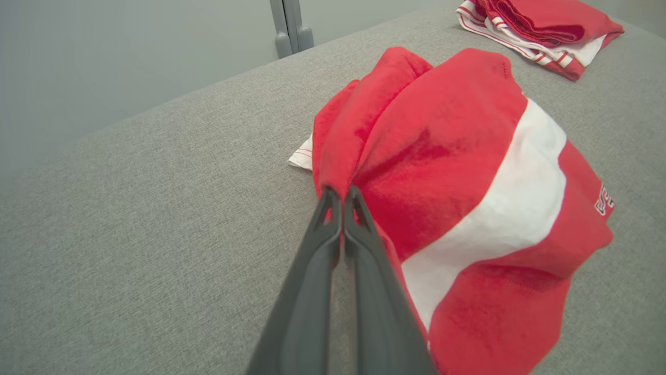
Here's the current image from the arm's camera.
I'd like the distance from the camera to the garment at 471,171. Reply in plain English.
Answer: It's 130 millimeters away.
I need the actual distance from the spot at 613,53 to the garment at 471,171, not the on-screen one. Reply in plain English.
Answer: approx 435 millimeters
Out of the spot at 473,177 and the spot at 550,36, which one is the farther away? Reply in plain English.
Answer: Farther: the spot at 550,36
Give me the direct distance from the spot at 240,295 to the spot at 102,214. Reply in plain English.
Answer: My estimate is 149 millimeters.
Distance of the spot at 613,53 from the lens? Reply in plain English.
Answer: I'd estimate 340 millimeters.
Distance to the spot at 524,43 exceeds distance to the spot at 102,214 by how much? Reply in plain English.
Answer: My estimate is 114 millimeters.
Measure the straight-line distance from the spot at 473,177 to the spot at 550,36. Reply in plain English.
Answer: Roughly 339 millimeters in a straight line.
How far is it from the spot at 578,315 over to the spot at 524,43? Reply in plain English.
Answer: Roughly 334 millimeters.
